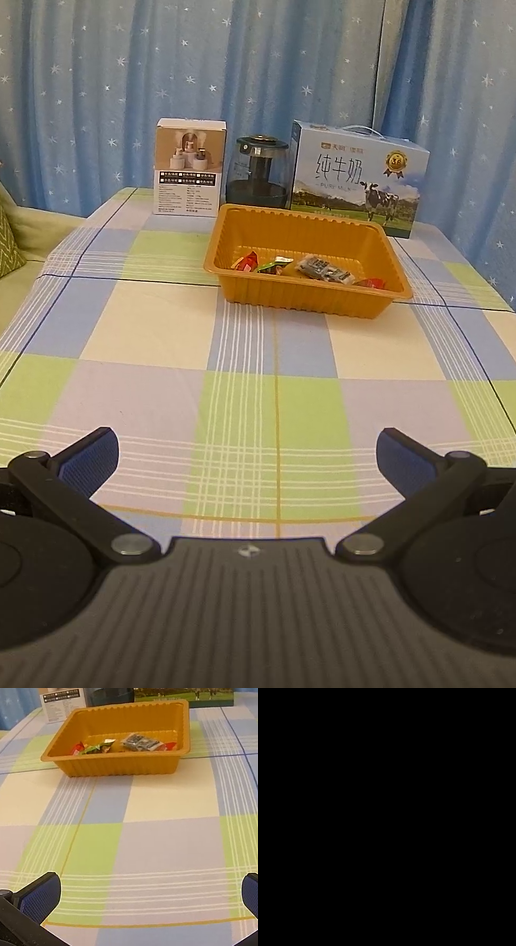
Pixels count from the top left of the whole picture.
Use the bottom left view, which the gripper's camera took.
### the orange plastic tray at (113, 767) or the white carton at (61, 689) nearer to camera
orange plastic tray

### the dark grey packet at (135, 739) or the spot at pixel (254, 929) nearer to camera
spot at pixel (254, 929)

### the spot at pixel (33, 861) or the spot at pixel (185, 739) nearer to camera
spot at pixel (33, 861)

